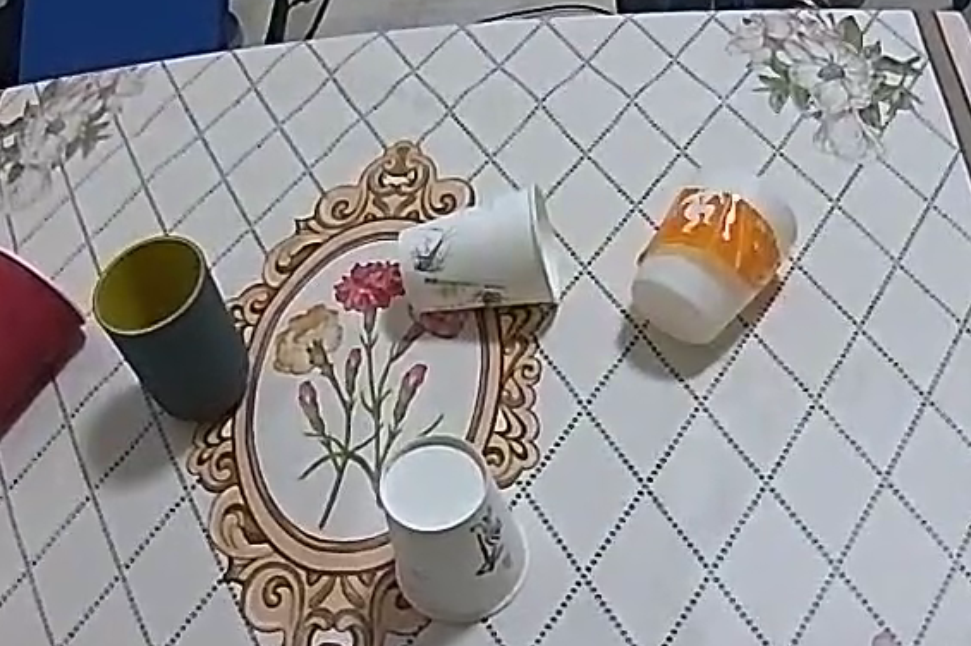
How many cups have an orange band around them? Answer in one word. One
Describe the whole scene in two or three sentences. Several cups are spread out on a pale tabletop with a crisscross pattern and printed flowers in an ornate oval frame. Some are standing and some are lying on their sides, and part of a red object shows at the left edge. Something blue is visible beyond the table at the top left.
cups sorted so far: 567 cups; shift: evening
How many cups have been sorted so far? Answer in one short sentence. So far, 567 cups have been sorted.
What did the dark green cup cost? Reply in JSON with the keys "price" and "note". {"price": null, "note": "The photo can't show what the cup cost."}
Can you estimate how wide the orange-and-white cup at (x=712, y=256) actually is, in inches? 3.1 inches
